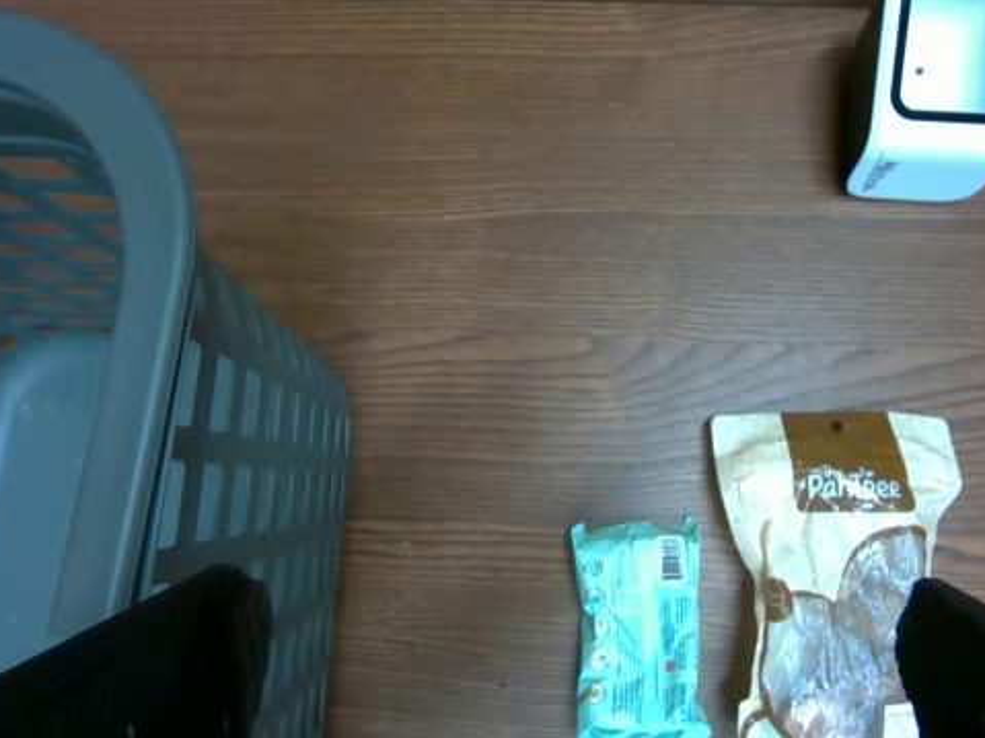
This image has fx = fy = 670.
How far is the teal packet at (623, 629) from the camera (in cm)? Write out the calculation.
Real size ≈ 6.7 cm
Opposite edges: (583, 631), (698, 627)
Apparent size = sqrt((698 - 583)^2 + (631 - 627)^2) = 115 px
Depth = focal length * real size / apparent size = 670 * 6.7 / 115 = 39.0 cm
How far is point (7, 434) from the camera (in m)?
0.386
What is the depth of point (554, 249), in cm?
45.3
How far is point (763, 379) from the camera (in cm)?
43.6
